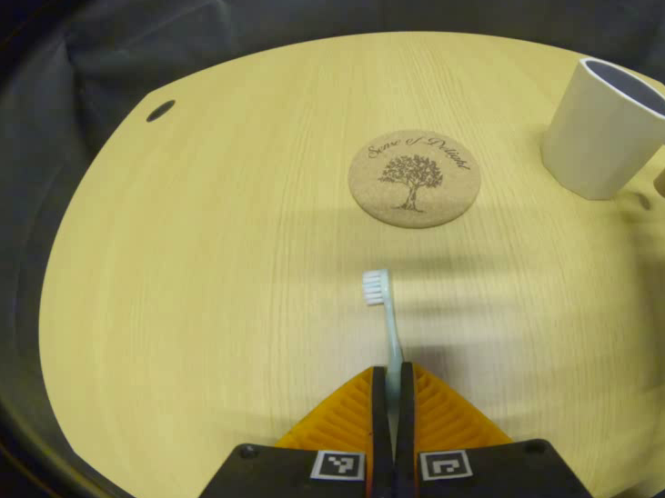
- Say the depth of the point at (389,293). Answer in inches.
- ~6.0 inches
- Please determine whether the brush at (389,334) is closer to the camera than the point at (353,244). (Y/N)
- Y
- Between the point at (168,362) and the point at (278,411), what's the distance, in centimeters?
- ~9.0 centimeters
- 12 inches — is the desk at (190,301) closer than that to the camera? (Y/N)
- Y
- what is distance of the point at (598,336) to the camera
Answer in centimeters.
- ~11.2 centimeters
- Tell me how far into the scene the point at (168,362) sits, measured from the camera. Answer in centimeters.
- ~16.8 centimeters
